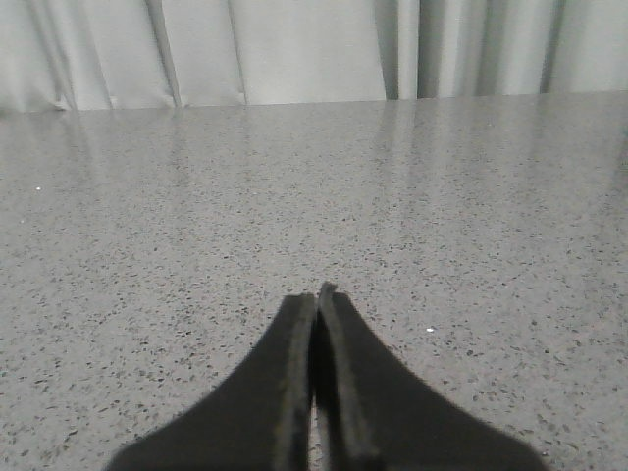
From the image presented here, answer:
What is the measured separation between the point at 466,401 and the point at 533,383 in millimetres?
31

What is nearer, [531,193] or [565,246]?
[565,246]

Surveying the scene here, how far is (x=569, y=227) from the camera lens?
319 millimetres

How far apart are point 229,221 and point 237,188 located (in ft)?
0.198

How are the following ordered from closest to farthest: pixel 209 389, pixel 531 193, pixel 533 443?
1. pixel 533 443
2. pixel 209 389
3. pixel 531 193

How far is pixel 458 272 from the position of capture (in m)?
0.274

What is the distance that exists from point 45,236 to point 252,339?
7.46 inches

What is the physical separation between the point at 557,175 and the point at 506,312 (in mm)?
209

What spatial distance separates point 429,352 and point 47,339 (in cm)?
18.0

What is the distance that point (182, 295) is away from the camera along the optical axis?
26.2 centimetres

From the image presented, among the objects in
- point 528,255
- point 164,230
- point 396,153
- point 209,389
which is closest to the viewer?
point 209,389

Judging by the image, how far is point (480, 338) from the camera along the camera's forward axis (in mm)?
224

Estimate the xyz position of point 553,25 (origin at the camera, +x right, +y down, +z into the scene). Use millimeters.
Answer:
(325, -257, 660)

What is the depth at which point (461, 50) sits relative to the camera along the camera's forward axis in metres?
0.663

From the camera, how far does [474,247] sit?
29.8cm

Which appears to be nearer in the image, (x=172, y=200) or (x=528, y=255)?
(x=528, y=255)

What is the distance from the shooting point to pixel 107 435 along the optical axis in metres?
0.182

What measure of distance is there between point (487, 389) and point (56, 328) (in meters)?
0.203

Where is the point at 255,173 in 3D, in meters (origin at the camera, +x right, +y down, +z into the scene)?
(-0.053, -0.036, 0.429)

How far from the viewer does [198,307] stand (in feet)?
0.825

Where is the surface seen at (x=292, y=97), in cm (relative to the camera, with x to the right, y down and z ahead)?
(-3.1, -16.1, 66.9)

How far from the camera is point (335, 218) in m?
0.341

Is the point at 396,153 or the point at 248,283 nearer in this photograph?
the point at 248,283
